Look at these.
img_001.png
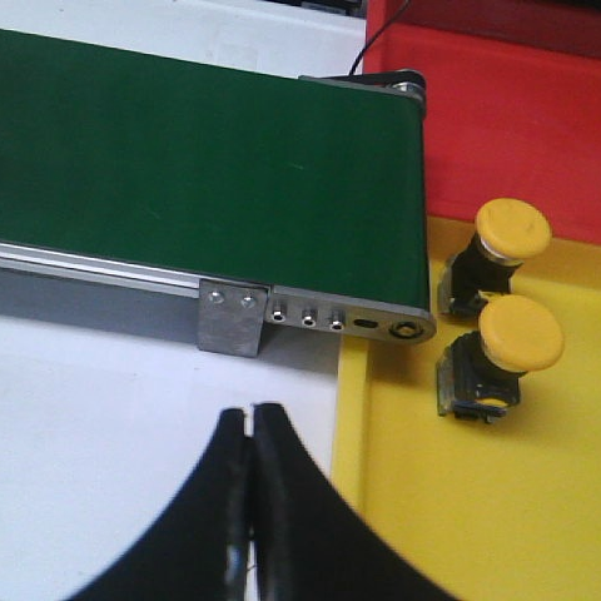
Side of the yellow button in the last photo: right.
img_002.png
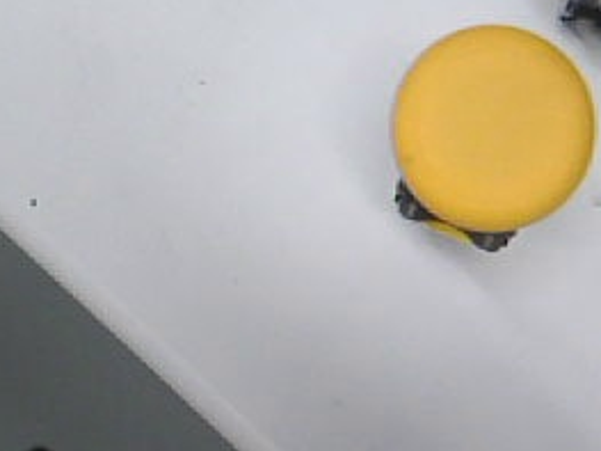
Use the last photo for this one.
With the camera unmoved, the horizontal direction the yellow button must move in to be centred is left.
